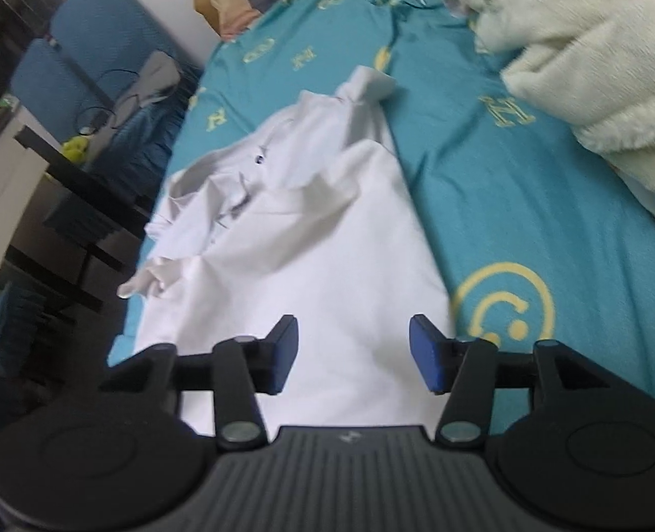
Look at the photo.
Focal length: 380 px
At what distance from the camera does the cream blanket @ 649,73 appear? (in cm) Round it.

10 centimetres

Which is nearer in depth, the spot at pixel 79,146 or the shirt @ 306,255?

The shirt @ 306,255

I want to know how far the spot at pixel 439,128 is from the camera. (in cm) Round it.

32 centimetres

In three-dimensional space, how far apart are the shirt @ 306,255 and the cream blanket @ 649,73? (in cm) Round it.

26 centimetres

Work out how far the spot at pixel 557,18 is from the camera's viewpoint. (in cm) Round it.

15 centimetres

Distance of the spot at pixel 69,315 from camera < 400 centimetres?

Yes

